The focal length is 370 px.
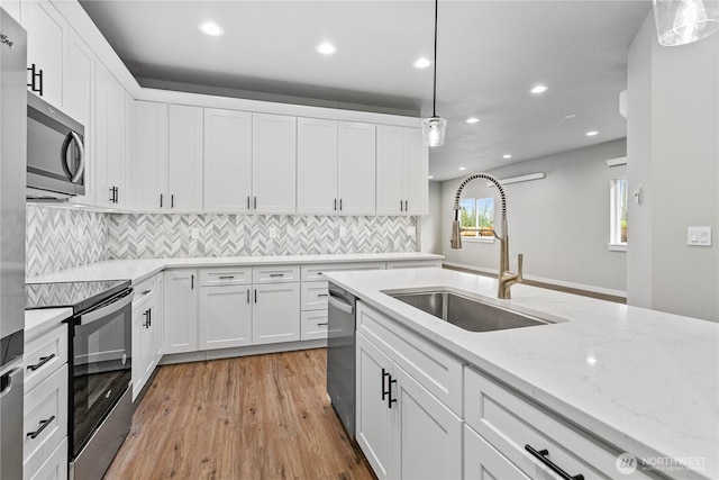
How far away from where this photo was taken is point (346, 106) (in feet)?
14.9

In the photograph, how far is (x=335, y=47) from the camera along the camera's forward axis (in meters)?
3.16

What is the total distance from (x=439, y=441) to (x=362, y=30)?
2.87 m

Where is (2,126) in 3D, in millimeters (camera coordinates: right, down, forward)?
(-913, -291, 947)

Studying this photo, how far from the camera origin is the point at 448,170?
943cm

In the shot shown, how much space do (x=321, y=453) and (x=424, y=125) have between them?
204cm

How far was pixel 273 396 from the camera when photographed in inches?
107

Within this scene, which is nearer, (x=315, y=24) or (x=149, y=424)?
(x=149, y=424)

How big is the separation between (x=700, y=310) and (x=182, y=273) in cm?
392

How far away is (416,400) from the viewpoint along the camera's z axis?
1304 mm

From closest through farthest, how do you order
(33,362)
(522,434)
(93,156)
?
(522,434), (33,362), (93,156)

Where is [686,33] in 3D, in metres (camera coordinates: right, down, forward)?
(0.98, -0.62, 1.11)

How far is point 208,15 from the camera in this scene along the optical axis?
2652 millimetres

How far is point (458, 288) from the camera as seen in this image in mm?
1945

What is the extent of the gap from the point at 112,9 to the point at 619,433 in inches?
137

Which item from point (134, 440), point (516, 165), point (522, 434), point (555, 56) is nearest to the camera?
point (522, 434)

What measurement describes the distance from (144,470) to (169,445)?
8.5 inches

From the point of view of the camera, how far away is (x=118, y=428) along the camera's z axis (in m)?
2.01

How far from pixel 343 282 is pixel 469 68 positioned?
2.63 m

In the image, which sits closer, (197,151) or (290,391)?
(290,391)

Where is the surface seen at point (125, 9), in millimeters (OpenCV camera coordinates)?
(-1628, -1601, 2570)

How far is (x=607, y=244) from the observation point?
21.5 feet

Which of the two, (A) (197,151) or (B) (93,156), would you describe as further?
(A) (197,151)
